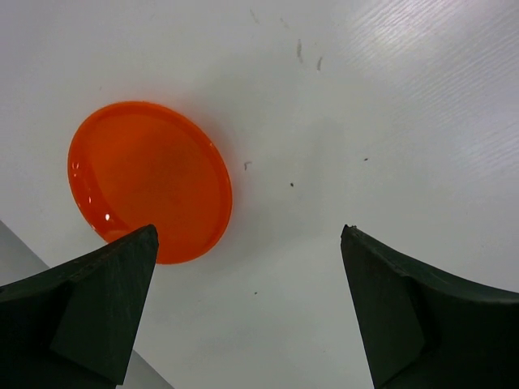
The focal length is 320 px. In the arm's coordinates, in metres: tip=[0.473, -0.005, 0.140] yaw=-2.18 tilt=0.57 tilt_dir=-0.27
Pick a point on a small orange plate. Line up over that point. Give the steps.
Small orange plate: pixel (144, 166)
Going straight down, the gripper lands at: (284, 168)
Offset right in the image ≈ -0.121 m
Offset up in the image ≈ -0.001 m
Image right, in the arm's axes = (cos(yaw), sin(yaw)) = (cos(-2.18), sin(-2.18)) = (-0.572, -0.820)
Image up, in the arm's axes = (-sin(yaw), cos(yaw)) = (0.820, -0.572)
Move = offset right × image right + offset up × image up = -0.121 × (-0.572, -0.820) + (-0.001) × (0.820, -0.572) = (0.068, 0.100) m
New position = tip + move = (0.473, -0.005) + (0.068, 0.100) = (0.541, 0.095) m
Distance to move = √(0.068² + 0.100²) = 0.121 m
Lined up before moving (within 0.02 m)? 0.121 ≥ 0.02, so no
